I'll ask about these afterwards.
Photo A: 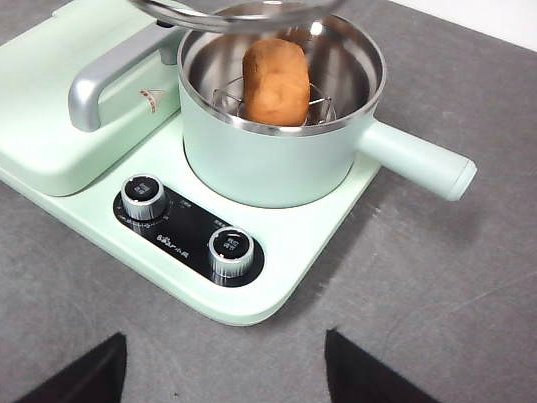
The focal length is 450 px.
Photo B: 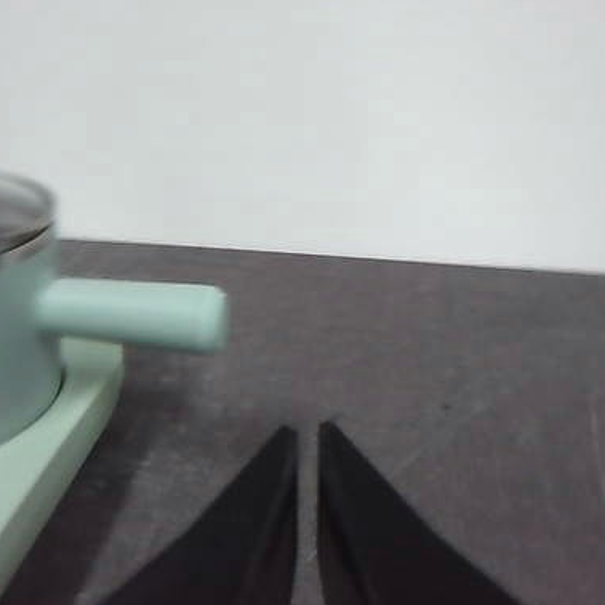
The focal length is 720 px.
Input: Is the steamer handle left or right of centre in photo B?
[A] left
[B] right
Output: [A] left
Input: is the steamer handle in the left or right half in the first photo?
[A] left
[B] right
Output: [B] right
